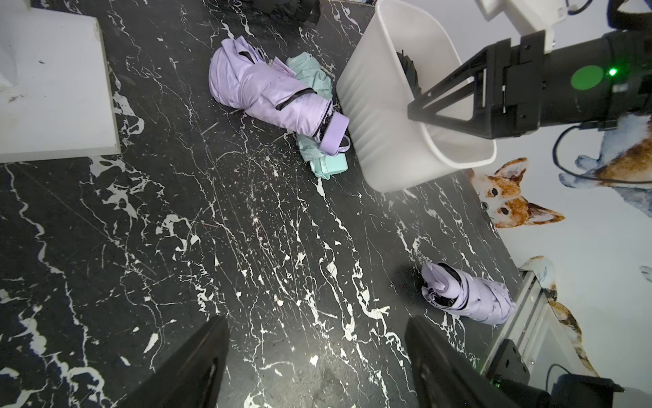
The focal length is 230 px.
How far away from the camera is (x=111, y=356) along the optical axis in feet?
0.629

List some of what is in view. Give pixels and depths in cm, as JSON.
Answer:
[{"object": "lilac umbrella", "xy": [268, 95], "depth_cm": 26.1}, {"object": "storage box", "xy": [380, 117], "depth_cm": 30.7}]

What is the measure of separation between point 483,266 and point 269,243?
43.2 centimetres

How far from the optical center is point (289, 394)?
0.793ft

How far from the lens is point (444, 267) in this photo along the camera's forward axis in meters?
0.347

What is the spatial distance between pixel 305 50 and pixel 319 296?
0.379 metres

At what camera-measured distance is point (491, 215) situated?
1.854ft

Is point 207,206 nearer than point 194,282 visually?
No

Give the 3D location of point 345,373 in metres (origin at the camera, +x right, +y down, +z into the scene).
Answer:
(0.032, 0.196, 0.274)

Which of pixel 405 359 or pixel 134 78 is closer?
pixel 134 78

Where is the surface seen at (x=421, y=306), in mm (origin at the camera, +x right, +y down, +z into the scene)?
(161, 157, 355)

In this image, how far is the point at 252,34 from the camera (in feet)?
1.177

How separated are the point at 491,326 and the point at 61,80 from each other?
679 millimetres

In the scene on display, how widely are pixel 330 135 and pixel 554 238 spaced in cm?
54.6

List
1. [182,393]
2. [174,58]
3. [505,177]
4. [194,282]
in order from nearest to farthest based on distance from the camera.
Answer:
[182,393] → [194,282] → [174,58] → [505,177]

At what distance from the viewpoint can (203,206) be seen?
10.11 inches

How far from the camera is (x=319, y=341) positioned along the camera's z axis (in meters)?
0.271

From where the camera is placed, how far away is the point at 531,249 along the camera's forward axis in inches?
20.59
